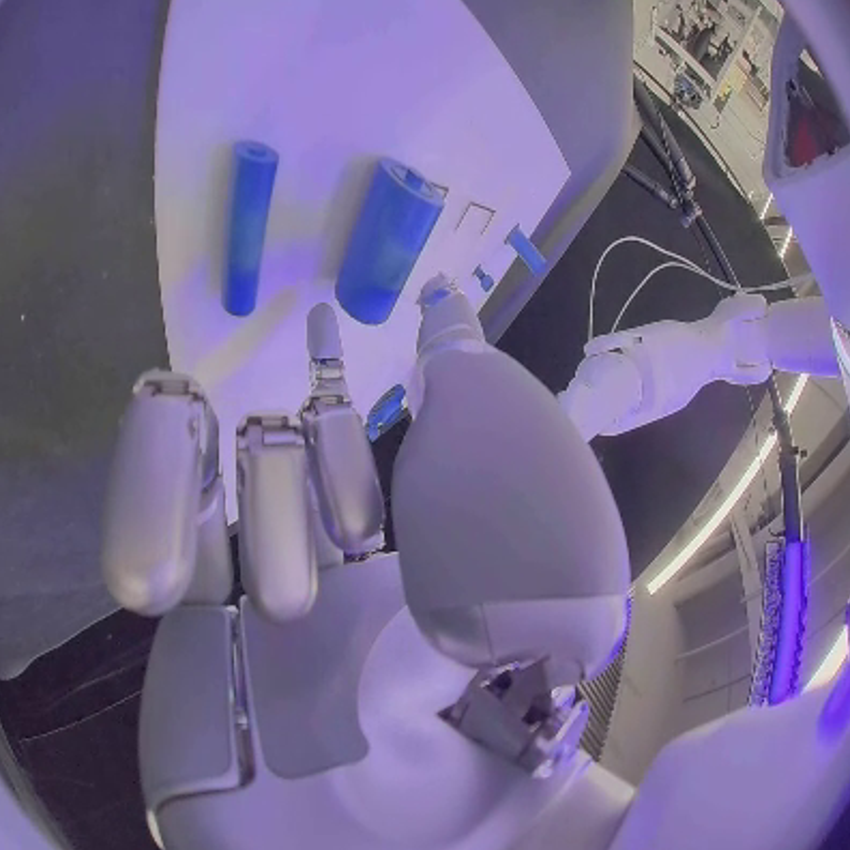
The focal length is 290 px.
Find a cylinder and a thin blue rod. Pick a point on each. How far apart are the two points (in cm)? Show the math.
Cylinder: pixel (398, 237), depth ≈ 11.2 cm
Thin blue rod: pixel (250, 224), depth ≈ 7.9 cm
Difference in the image plane ≈ 4.7 cm
Depth difference = 11.2 - 7.9 = 3.3 cm
Total distance = √(difference in the image plane² + depth difference²) = √(4.7² + 3.3²) = 5.7 cm
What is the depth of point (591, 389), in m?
0.31
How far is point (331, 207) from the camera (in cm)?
11.5
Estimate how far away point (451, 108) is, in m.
0.11
